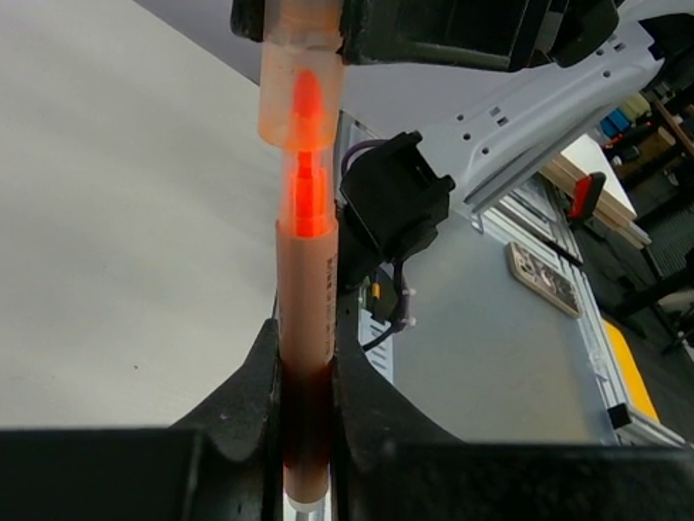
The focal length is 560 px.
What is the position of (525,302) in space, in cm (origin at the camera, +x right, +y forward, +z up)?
(25.0, 79.9, -5.9)

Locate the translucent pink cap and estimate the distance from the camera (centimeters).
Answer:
[300,88], 8.2 centimeters

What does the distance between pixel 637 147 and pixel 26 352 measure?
4.687 metres

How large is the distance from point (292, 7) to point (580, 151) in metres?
1.206

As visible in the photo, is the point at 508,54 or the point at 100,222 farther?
the point at 100,222

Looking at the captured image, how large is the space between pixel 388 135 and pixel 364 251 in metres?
0.354

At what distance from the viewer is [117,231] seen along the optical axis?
414mm

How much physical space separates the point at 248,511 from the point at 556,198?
1177mm

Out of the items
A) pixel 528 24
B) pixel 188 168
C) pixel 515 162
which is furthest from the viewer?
pixel 515 162

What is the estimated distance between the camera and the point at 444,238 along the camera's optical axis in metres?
0.754

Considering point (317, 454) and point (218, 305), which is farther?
point (218, 305)

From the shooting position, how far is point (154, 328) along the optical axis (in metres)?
0.387

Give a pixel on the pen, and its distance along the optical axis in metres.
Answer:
(306, 274), 0.100 metres

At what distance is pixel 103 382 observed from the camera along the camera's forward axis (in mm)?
340

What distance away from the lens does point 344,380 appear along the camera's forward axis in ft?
0.332

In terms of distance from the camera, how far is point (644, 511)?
3.2 cm

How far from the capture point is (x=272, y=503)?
0.303ft

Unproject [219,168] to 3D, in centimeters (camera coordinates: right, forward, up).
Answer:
(-12.4, 53.6, 8.9)

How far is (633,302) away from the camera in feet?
11.813
